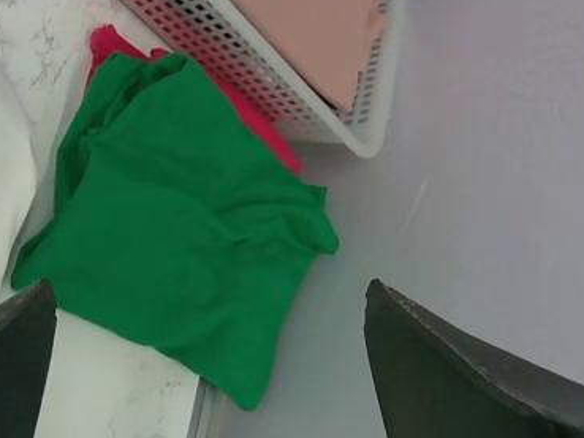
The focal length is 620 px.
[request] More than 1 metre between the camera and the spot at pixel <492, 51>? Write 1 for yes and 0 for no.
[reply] 0
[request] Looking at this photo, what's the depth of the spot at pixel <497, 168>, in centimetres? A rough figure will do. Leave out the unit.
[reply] 50
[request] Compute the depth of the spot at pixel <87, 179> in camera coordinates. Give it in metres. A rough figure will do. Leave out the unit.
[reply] 0.37
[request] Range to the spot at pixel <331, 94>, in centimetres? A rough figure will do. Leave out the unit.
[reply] 54
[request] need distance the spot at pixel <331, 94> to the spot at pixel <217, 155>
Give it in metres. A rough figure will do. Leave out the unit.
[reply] 0.14
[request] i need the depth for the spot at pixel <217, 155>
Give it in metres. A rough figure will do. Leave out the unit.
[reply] 0.46
